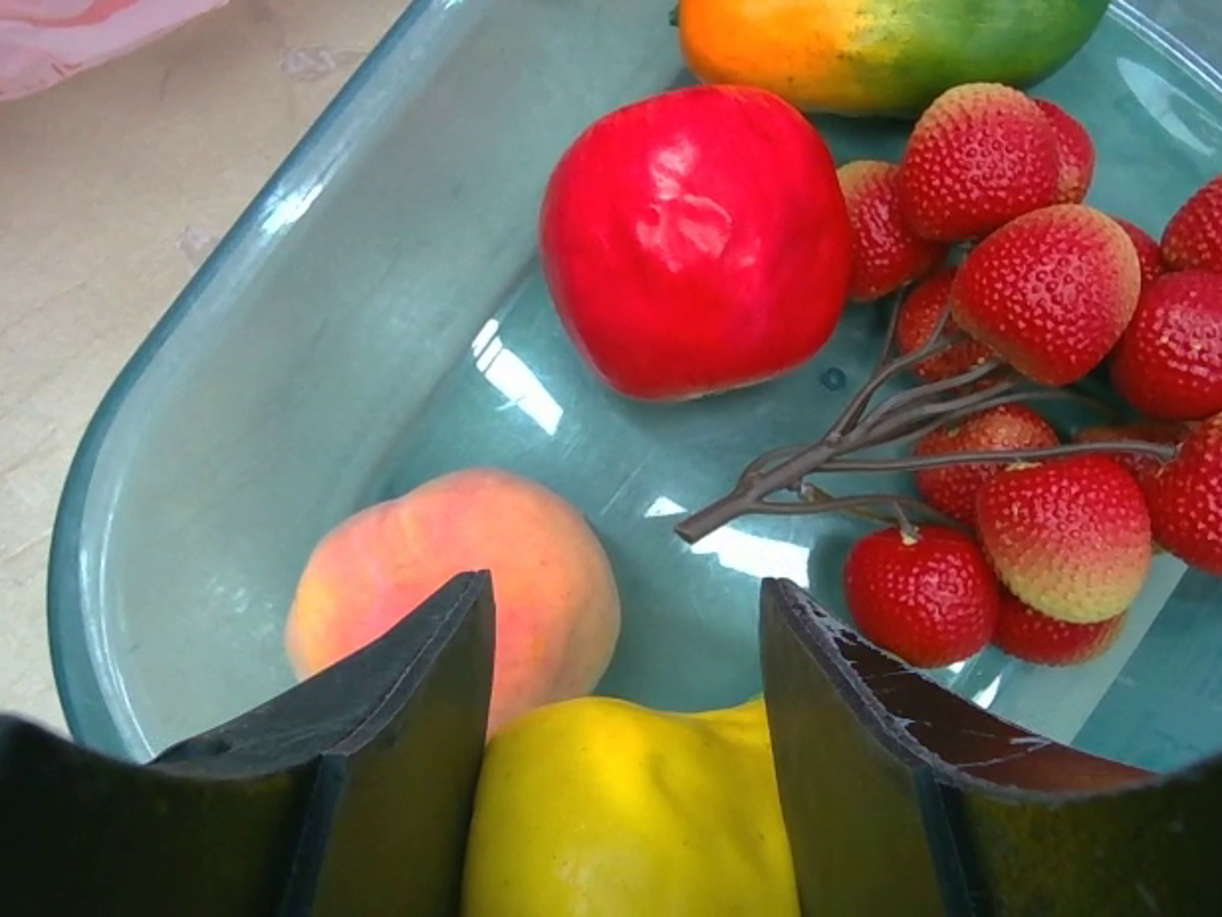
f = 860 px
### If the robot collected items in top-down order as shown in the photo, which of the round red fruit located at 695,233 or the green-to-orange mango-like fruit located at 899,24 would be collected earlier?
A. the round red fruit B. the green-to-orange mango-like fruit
B

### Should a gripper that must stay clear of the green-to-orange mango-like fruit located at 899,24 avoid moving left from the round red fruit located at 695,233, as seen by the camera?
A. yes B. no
B

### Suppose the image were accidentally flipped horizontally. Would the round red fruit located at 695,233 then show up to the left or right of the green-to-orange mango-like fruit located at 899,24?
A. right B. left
A

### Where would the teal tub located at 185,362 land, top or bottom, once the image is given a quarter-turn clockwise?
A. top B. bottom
A

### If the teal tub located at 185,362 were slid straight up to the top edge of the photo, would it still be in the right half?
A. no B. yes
A

